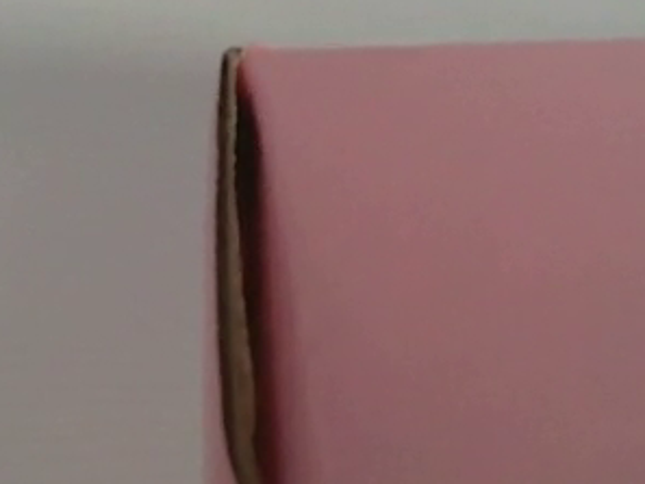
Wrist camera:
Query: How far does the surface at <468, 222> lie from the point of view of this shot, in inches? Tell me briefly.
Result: 3 inches from the camera.
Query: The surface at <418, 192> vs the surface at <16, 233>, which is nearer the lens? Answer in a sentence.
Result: The closer one is the surface at <418, 192>.
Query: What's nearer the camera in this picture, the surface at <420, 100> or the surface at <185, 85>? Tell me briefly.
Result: The surface at <420, 100>.
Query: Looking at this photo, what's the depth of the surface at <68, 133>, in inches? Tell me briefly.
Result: 9 inches, roughly.
